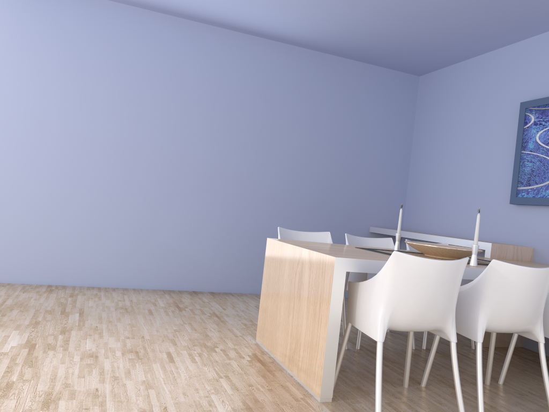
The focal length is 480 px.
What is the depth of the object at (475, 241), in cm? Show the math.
Edges: (478, 208), (474, 266)
Actual size: about 34.2 cm
Apparent size = sqrt((478 - 474)^2 + (266 - 208)^2) = 58 px
Depth = focal length * actual size / apparent size = 480 * 34.2 / 58 = 283.0 cm
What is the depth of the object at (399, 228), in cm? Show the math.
Edges: (401, 204), (396, 250)
Actual size: about 34.1 cm
Apparent size = sqrt((401 - 396)^2 + (250 - 204)^2) = 46 px
Depth = focal length * actual size / apparent size = 480 * 34.1 / 46 = 355.8 cm
